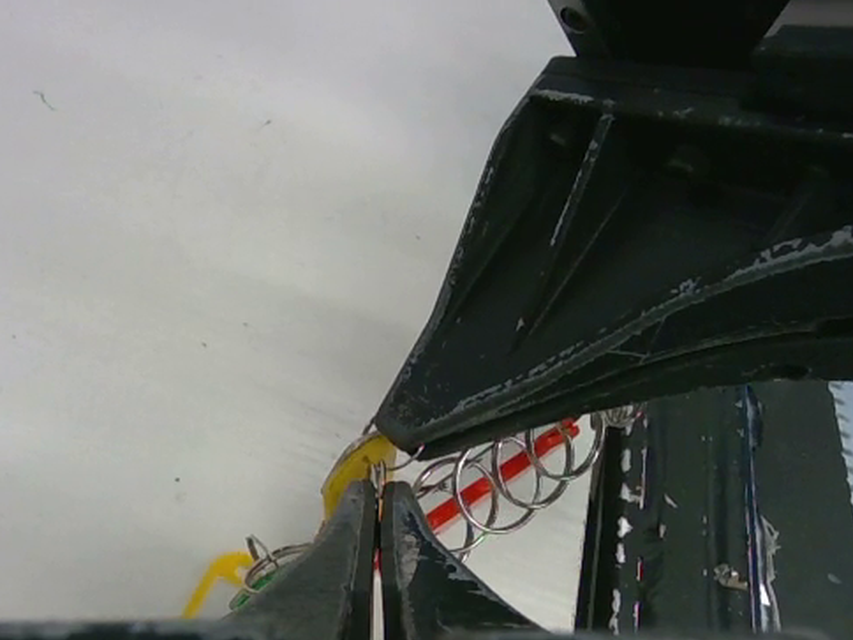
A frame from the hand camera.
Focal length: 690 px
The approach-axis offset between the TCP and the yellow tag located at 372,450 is 1.3 centimetres.
